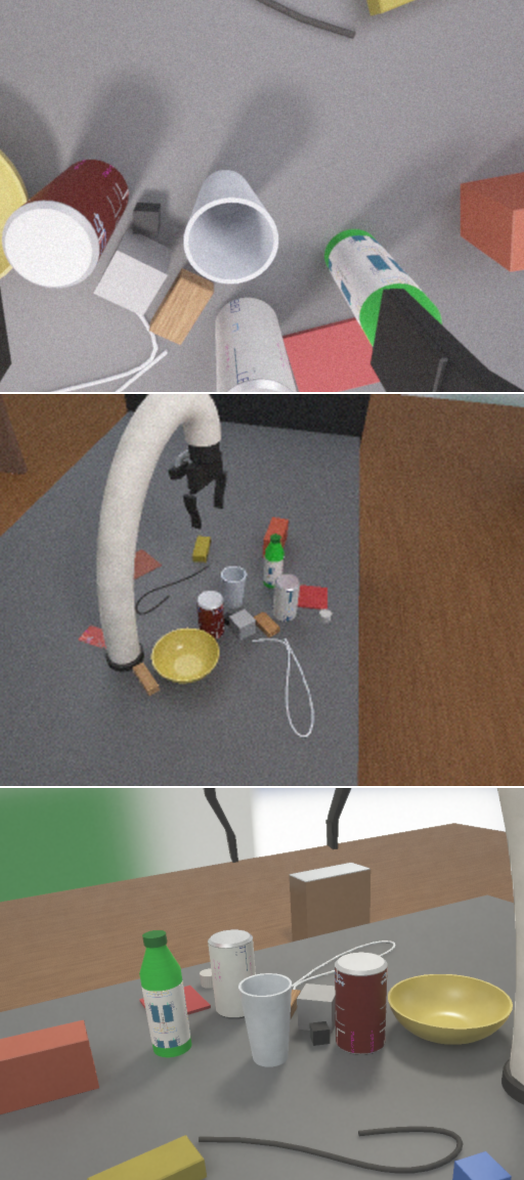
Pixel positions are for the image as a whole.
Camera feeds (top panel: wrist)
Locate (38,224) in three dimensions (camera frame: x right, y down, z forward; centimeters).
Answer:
(-14.7, 1.9, 25.2)

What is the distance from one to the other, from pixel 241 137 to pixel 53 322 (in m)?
0.28

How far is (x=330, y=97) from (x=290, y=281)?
0.619ft

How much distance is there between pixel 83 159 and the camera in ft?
1.17

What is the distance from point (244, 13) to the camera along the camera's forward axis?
1.118 ft

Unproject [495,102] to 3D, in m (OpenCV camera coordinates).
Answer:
(0.204, -0.083, 0.394)

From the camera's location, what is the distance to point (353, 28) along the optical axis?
0.36 metres

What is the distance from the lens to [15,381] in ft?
1.42

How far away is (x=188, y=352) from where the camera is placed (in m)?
0.45

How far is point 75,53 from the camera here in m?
0.33

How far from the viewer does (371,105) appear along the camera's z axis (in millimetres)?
381

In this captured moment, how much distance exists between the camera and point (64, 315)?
1.354 ft

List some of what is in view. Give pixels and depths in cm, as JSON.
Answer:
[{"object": "block", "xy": [146, 218], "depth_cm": 36.4}, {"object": "bottle", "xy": [368, 276], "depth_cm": 34.1}, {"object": "can", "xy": [67, 225], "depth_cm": 25.5}, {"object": "cup", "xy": [229, 231], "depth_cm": 36.5}]

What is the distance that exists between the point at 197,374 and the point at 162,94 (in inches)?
12.28

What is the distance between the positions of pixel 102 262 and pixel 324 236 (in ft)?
0.74
